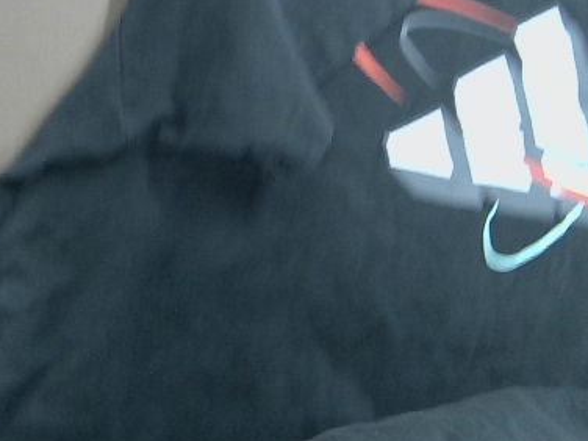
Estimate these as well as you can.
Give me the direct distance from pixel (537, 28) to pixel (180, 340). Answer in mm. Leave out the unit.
255

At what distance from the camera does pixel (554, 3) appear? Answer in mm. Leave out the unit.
411

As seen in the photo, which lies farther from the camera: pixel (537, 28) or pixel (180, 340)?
pixel (537, 28)

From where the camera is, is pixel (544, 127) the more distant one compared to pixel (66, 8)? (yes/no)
Yes.

